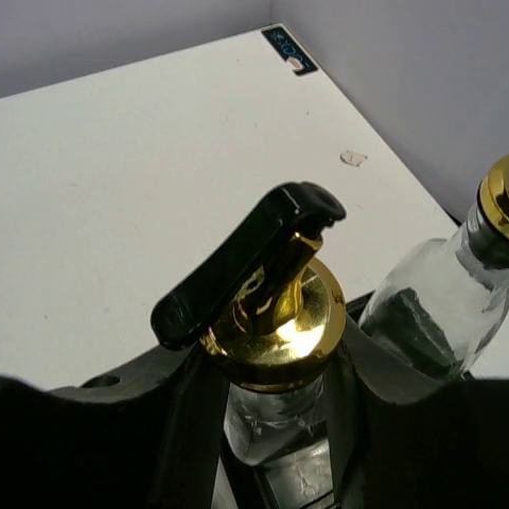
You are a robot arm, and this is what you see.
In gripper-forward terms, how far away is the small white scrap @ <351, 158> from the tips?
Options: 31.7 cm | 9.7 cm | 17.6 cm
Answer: 31.7 cm
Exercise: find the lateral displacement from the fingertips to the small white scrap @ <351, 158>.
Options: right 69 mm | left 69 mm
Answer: right 69 mm
